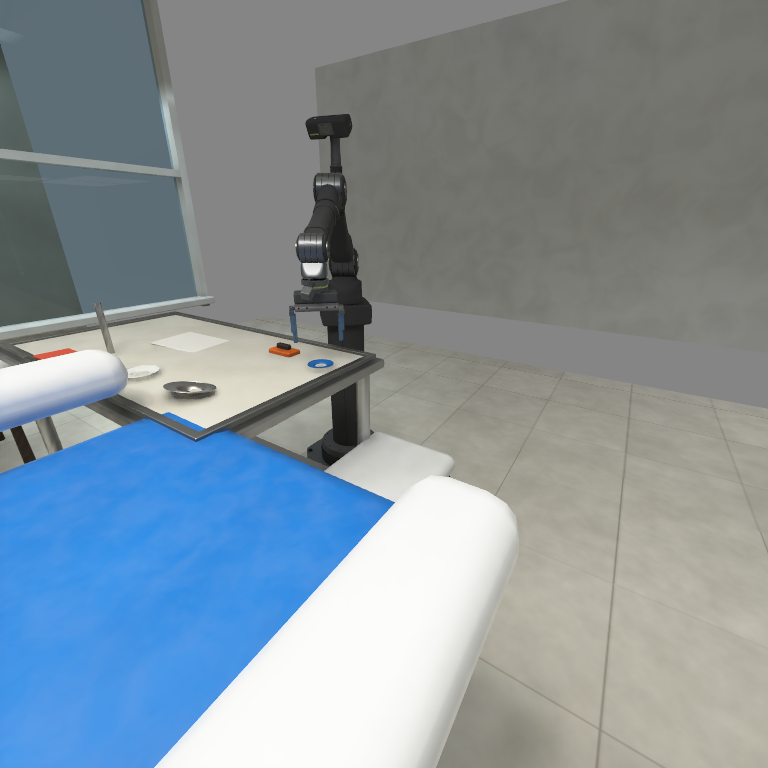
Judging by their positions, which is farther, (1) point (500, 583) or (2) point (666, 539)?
(2) point (666, 539)

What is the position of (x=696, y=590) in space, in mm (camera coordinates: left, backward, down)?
(-1093, -1316, 722)

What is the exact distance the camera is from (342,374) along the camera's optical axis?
100.9 centimetres

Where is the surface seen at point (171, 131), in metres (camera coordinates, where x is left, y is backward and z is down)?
(1.703, -3.016, -2.023)

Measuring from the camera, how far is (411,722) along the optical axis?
19.9 cm

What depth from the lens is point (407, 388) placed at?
292.5 centimetres

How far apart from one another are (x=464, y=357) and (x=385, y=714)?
353.7 cm

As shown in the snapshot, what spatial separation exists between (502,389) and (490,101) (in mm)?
3679

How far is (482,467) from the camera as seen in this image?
77.82 inches

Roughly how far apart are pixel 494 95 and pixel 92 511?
5482mm

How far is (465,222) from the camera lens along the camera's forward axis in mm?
5004

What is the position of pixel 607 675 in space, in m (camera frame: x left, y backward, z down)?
(-0.632, -1.065, 0.825)

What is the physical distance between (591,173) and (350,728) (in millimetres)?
5173

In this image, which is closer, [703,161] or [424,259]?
[703,161]

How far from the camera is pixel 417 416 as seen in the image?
2.498 metres

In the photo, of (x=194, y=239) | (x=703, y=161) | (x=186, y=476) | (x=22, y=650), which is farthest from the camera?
(x=703, y=161)

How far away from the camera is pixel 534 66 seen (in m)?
4.081

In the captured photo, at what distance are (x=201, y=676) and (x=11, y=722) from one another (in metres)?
0.138

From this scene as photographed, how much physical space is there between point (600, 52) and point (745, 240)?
234.5 centimetres

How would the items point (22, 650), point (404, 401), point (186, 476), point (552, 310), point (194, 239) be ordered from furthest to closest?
point (552, 310), point (194, 239), point (404, 401), point (186, 476), point (22, 650)

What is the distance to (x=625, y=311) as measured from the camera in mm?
4358

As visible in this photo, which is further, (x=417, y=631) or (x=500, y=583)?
(x=500, y=583)

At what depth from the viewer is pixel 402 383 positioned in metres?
3.017
